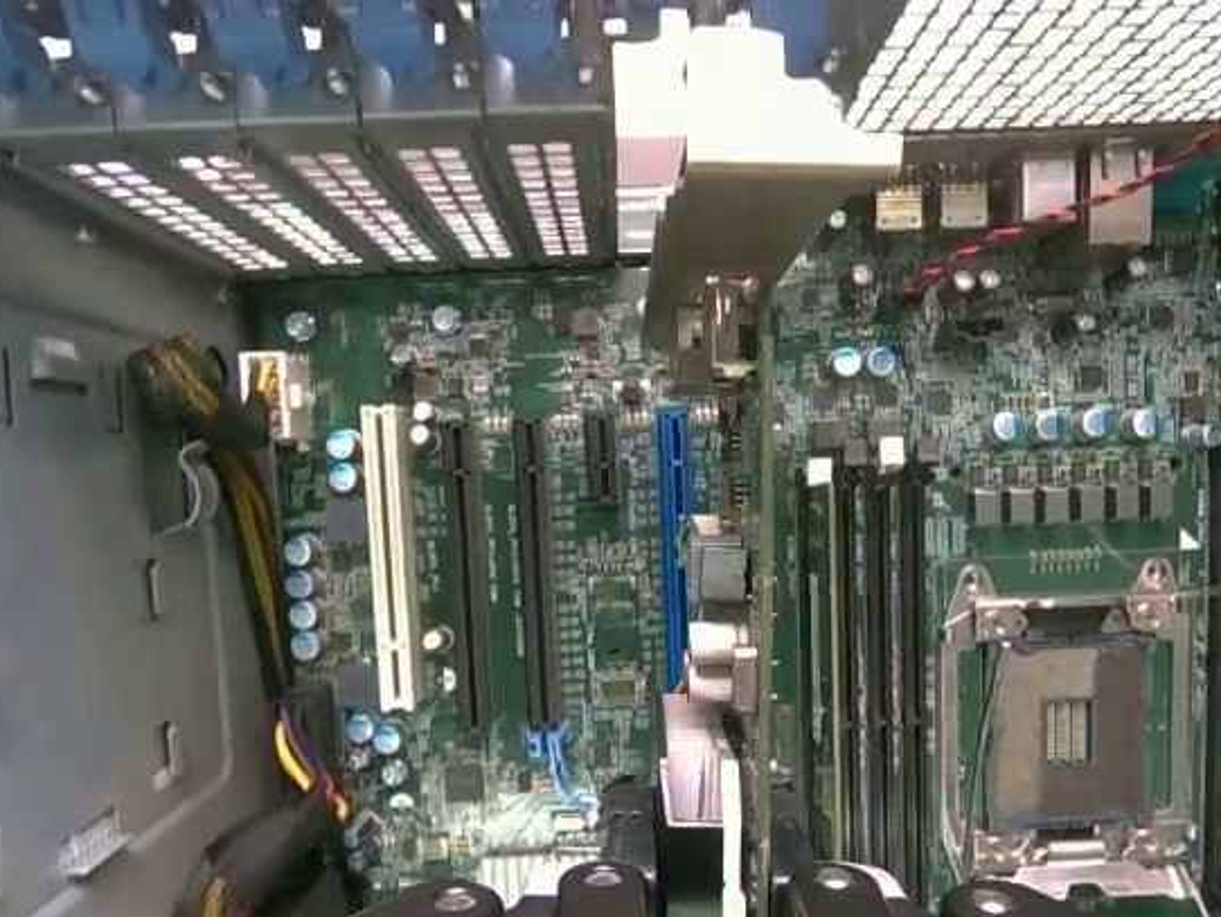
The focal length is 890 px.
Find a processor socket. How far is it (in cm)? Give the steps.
Location: (1059, 722)
Edges: (941, 732), (1189, 725)
Size in the image = √((1189 - 941)² + (732 - 725)²) = 248 px
Real size ≈ 7.7 cm
Distance = focal length · real size / size in the image = 890 · 7.7 / 248 = 27.6 cm
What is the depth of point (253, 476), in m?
0.237
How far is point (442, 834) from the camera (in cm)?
26.7
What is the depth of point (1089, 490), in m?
0.256
